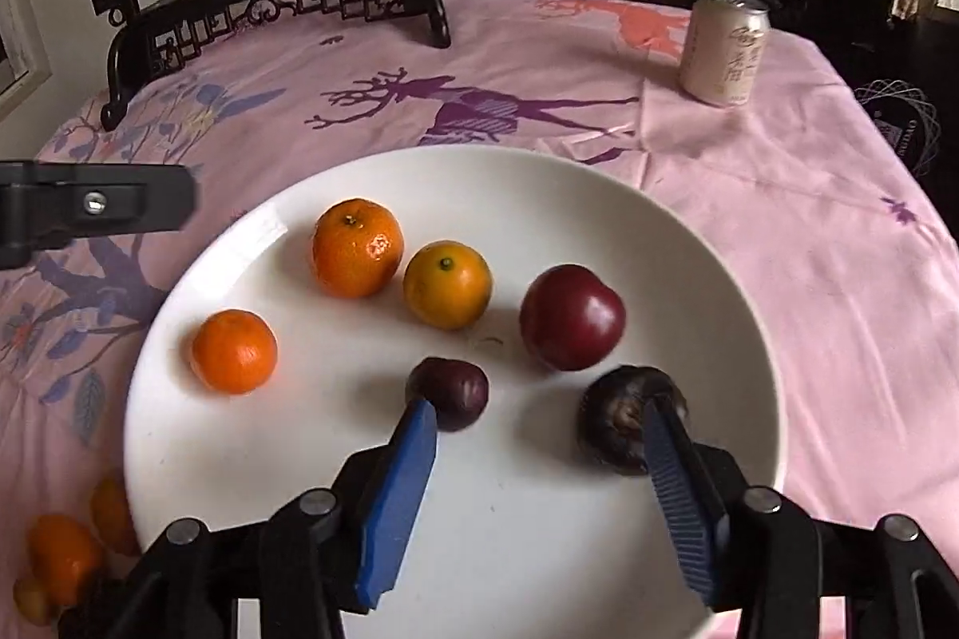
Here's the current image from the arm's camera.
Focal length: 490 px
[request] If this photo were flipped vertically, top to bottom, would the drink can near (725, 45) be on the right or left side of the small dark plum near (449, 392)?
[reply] Right
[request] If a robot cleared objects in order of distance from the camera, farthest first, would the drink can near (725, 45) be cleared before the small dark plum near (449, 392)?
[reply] Yes
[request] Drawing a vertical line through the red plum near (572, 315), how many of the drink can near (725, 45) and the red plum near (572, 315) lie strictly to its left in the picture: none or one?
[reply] None
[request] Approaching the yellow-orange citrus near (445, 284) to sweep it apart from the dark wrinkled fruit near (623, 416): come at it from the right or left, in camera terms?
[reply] Right
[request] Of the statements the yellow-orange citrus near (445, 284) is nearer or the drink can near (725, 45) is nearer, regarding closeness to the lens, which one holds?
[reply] The yellow-orange citrus is nearer
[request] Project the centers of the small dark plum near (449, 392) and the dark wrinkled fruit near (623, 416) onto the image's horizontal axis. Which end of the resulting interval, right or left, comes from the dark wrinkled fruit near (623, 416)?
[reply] Right
